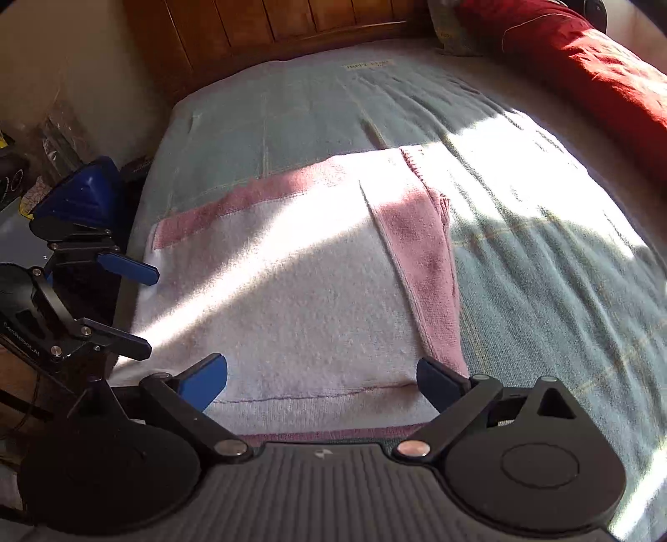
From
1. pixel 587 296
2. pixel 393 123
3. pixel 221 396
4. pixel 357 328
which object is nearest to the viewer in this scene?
pixel 221 396

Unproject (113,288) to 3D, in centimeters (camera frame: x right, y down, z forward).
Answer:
(-57.7, 0.8, 71.3)

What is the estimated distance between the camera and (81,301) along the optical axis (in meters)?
0.645

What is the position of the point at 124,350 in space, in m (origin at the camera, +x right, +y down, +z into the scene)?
(-0.128, 0.041, 0.167)

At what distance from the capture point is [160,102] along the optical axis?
0.817 metres

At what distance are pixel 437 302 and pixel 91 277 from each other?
0.822 metres

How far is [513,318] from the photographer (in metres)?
0.210

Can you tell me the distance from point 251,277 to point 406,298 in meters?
0.107

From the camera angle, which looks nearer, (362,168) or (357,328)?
(357,328)

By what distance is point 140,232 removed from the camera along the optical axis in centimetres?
35.9

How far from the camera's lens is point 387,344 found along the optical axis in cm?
17.3

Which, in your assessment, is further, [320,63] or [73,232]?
[320,63]

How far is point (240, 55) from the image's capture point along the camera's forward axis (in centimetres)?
68.5

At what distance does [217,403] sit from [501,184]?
1.108 feet

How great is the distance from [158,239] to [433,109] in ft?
1.364

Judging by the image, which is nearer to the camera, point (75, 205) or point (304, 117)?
point (304, 117)

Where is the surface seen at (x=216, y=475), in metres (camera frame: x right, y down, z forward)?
(-0.019, 0.034, 0.046)

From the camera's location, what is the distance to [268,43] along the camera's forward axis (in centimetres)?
67.5

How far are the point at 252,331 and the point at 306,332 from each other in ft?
0.113

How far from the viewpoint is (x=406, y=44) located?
658mm

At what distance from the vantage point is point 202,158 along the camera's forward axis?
0.416 meters

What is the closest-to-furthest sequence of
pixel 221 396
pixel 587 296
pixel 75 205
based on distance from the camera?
pixel 221 396 < pixel 587 296 < pixel 75 205

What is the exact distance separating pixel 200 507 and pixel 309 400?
0.392ft
